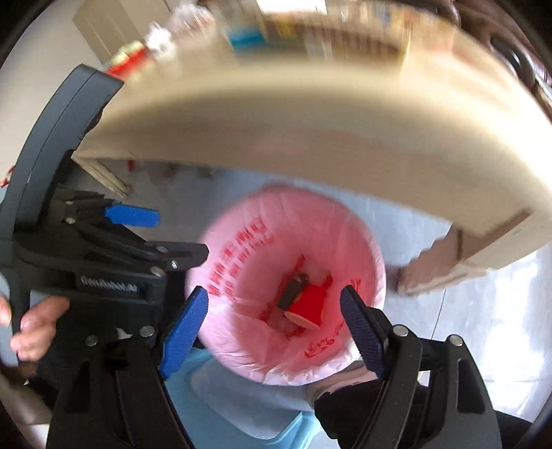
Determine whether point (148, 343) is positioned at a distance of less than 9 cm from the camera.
Yes.
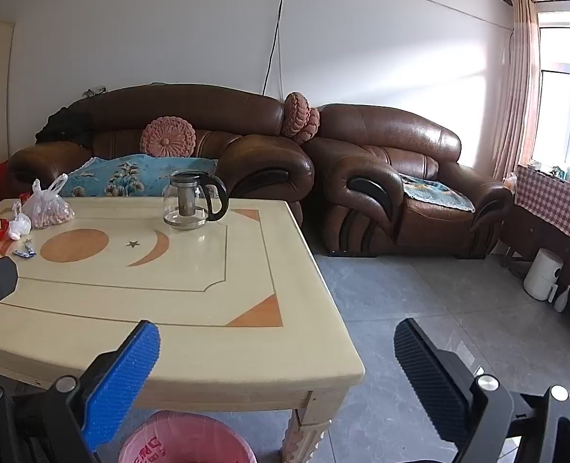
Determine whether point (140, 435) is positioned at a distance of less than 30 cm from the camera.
No.
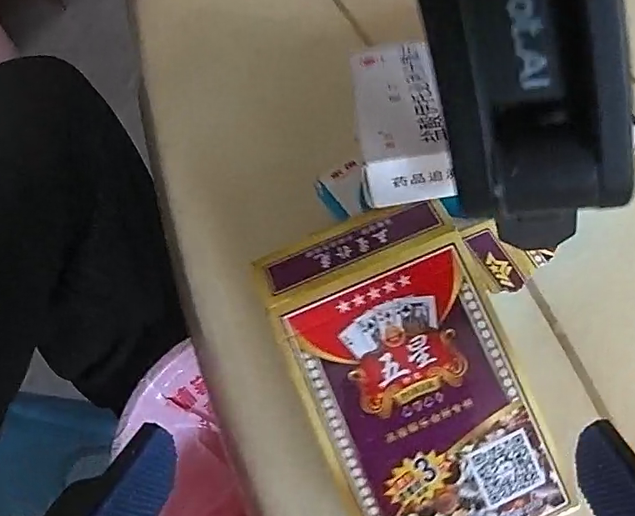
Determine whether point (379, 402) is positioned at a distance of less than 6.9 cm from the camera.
No.
